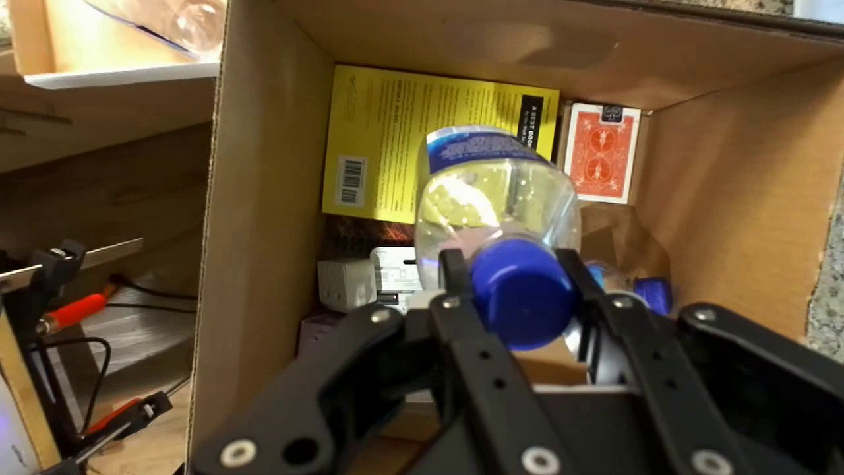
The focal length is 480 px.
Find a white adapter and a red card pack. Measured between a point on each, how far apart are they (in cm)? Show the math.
White adapter: at (346, 284), depth ≈ 45.3 cm
Red card pack: at (604, 156), depth ≈ 47.2 cm
Offset in the image plane ≈ 27.8 cm
Depth offset = 47.2 − 45.3 = 1.9 cm
Total distance = √(offset in the image plane² + depth offset²) = √(27.8² + 1.9²) = 27.9 cm
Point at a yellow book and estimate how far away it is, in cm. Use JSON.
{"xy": [390, 145], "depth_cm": 45.3}
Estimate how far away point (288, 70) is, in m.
0.326
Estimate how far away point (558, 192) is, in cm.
18.1
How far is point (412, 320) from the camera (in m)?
0.128
